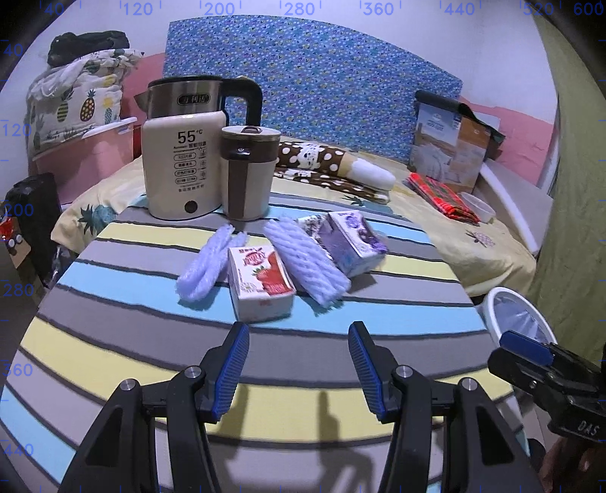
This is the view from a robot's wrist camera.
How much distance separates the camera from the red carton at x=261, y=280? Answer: The red carton at x=261, y=280 sits about 8.2 in away.
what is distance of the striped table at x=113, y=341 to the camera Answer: Looks like 6.0 in.
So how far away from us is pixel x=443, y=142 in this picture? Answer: The depth is 38.7 in.
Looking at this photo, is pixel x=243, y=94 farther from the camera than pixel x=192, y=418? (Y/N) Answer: Y
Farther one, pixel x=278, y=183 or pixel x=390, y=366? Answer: Pixel x=278, y=183 is deeper.
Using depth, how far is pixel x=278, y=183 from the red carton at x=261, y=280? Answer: That's roughly 21.4 in.
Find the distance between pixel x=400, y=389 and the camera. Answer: Somewhere near 2.7 in.
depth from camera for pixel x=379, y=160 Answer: It's about 49.9 in away.
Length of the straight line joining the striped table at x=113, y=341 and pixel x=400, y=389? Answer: Estimated: 8.8 in.
